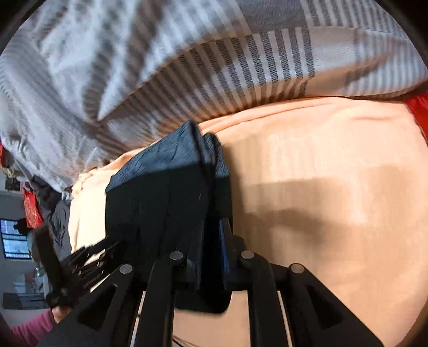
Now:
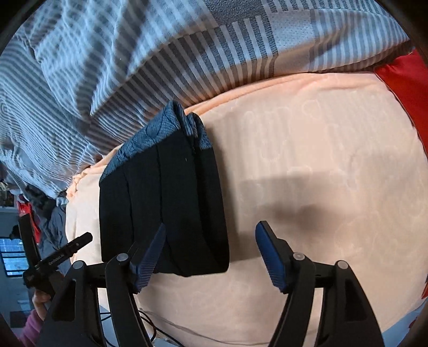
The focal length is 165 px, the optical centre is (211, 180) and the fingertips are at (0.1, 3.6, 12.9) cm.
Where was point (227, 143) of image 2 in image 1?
[245, 167]
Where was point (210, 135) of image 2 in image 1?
[227, 155]
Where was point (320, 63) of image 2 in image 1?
[354, 89]
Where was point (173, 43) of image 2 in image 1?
[195, 49]
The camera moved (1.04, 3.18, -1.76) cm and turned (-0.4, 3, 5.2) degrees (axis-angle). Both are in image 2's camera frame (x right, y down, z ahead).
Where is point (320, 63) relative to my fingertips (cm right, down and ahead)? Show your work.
In image 1: (354, 89)
Lens distortion: too large to triangulate
Estimated depth ≈ 14.7 cm
Right of the camera ≈ 15.3 cm
Down from the camera ≈ -16.5 cm
Offset = (right, down, depth) - fingertips = (15.3, -16.5, 14.7) - (0.1, 3.6, 12.9) = (15.2, -20.1, 1.8) cm
Between the fingers? no
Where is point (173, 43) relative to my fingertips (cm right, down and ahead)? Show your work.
In image 1: (195, 49)
Lens distortion: too large to triangulate
Estimated depth ≈ 13.2 cm
Right of the camera ≈ -4.2 cm
Down from the camera ≈ -15.4 cm
Offset = (right, down, depth) - fingertips = (-4.2, -15.4, 13.2) - (0.1, 3.6, 12.9) = (-4.3, -19.0, 0.3) cm
Between the fingers? no
